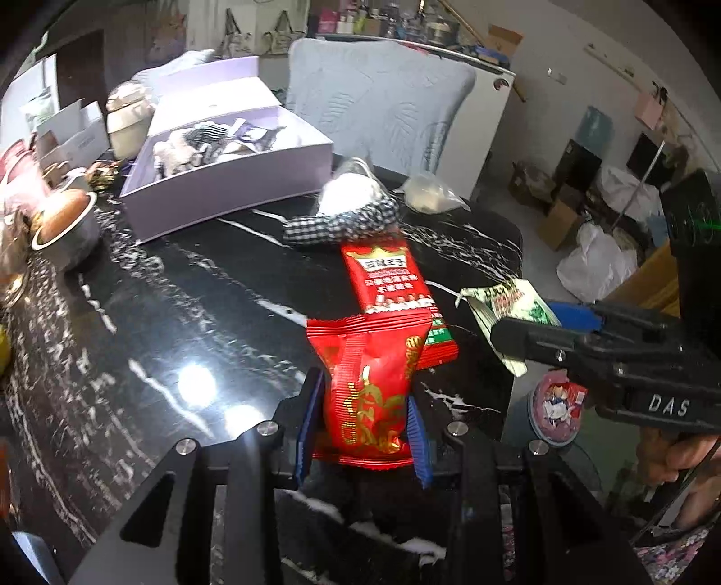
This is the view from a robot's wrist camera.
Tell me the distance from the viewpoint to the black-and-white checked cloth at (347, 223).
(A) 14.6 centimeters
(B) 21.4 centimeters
B

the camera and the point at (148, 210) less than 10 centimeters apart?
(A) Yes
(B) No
B

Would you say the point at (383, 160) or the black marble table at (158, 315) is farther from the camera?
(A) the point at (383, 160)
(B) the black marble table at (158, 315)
A

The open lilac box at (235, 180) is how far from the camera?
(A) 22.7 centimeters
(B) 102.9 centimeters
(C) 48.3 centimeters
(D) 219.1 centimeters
A

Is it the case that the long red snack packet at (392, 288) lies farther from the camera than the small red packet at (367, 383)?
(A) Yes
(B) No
A

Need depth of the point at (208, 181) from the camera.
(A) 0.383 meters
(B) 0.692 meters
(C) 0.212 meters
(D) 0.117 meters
C

